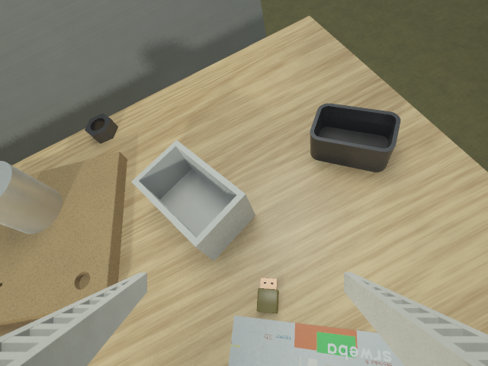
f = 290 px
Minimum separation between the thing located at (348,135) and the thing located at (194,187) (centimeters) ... 8.5
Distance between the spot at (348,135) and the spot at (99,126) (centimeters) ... 31.5
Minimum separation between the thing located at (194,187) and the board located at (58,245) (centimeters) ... 3.8
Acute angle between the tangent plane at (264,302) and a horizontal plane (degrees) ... 0
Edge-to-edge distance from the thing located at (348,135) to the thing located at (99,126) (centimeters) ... 25.2
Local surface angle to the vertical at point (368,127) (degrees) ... 0
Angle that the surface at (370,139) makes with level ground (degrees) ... 0
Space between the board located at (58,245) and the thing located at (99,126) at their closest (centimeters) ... 3.5
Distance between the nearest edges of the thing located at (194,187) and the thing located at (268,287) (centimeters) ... 4.5
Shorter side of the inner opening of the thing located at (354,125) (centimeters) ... 3.8
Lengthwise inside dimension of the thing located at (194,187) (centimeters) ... 8.6
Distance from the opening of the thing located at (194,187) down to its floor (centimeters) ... 4.4
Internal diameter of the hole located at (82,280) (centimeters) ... 1.6
